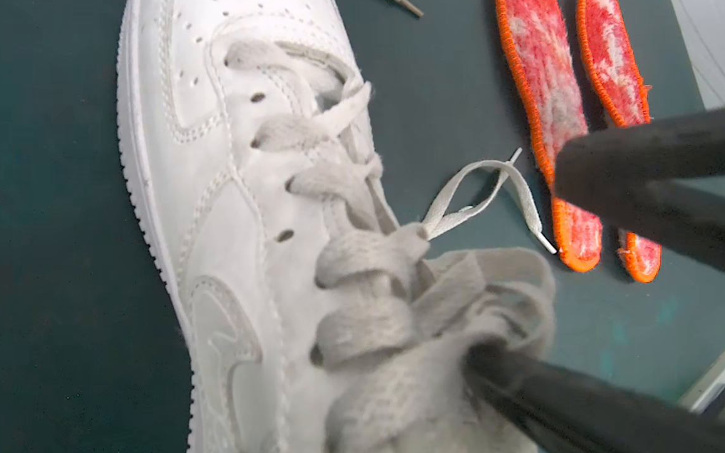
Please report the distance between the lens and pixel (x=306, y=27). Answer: Somewhere near 5.7 inches.
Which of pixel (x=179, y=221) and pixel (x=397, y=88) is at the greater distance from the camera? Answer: I'd go with pixel (x=397, y=88).
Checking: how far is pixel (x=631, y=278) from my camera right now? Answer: Pixel (x=631, y=278) sits about 14.4 inches away.
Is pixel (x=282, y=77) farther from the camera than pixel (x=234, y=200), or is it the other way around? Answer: Looks like pixel (x=282, y=77).
